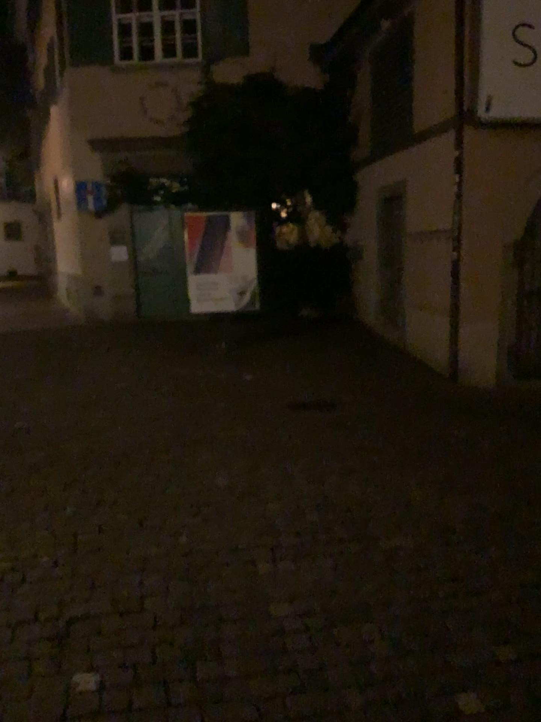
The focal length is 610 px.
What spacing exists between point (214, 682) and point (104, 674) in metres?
0.39

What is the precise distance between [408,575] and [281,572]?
0.60 meters

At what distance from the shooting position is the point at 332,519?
344cm

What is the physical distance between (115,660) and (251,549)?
97cm

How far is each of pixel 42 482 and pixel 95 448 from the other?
0.67 meters

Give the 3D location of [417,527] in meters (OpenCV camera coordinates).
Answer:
(0.82, 0.96, 3.37)

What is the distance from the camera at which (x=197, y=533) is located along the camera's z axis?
322cm

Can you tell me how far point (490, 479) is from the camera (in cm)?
407

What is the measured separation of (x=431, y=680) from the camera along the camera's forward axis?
2.19 m

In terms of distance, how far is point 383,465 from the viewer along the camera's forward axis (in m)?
4.31

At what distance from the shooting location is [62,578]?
274 cm

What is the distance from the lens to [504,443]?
4.82 metres

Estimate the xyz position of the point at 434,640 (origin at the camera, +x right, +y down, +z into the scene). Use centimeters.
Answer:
(65, 114, 241)

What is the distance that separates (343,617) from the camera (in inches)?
99.8

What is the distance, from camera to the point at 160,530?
127 inches

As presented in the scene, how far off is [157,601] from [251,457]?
1.88m

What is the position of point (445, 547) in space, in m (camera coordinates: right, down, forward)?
(0.91, 1.00, 3.15)
